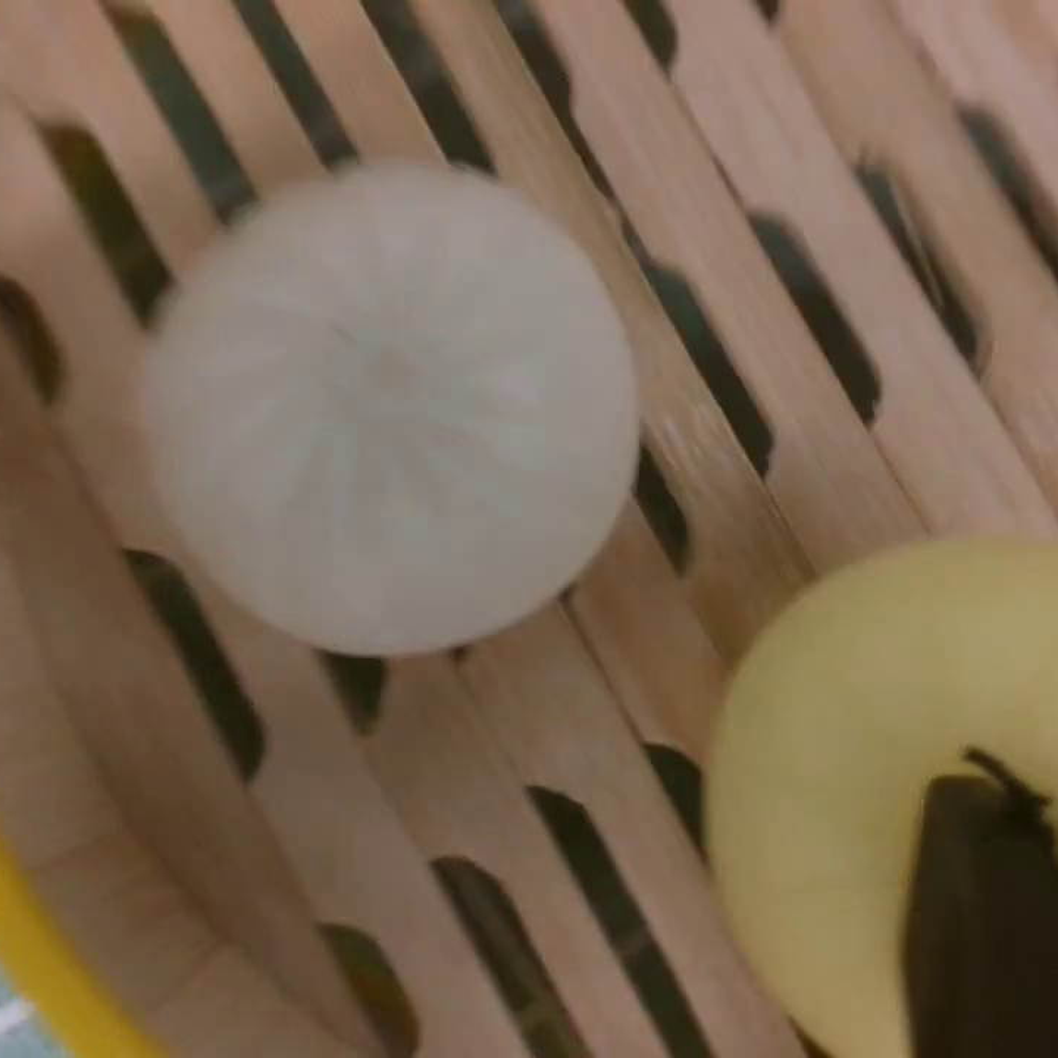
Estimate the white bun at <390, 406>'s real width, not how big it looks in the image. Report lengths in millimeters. Approximately 50 mm.
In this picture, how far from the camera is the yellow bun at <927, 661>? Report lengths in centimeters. The yellow bun at <927, 661> sits about 12.4 cm away.
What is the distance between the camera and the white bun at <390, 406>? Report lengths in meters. Estimated at 0.126 m.
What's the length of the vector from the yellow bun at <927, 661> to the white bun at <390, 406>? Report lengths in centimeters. Around 5.6 cm.
